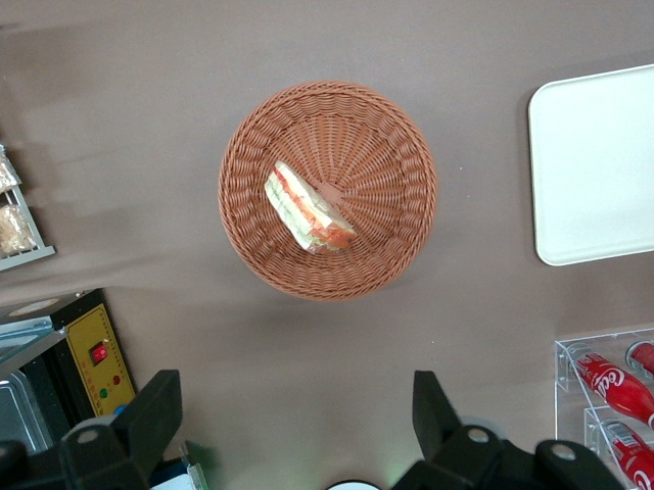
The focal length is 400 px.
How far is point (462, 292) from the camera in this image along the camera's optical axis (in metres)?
0.619

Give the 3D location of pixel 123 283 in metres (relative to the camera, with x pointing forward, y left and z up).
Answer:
(0.617, 0.323, -0.052)

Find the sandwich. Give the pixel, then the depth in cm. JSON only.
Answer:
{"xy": [307, 208], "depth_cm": 48.5}

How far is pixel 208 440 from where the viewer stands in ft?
2.231

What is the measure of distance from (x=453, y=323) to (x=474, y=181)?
0.224 m

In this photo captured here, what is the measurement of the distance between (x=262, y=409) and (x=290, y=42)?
1.876ft

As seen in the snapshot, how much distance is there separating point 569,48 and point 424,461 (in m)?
0.636

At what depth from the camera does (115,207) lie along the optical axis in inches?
23.25

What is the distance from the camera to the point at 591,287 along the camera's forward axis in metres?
0.617

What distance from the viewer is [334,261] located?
0.593 meters

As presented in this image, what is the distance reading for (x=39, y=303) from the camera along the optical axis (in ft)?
1.955

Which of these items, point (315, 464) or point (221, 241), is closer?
point (221, 241)

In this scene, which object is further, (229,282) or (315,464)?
(315,464)

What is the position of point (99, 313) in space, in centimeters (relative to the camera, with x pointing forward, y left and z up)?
(59.7, 34.9, -9.6)

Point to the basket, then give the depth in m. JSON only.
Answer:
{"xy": [327, 190], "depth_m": 0.568}

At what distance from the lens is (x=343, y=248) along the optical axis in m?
0.590

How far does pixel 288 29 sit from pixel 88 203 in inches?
15.22

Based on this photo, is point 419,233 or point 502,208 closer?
point 419,233

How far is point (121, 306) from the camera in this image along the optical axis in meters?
0.626
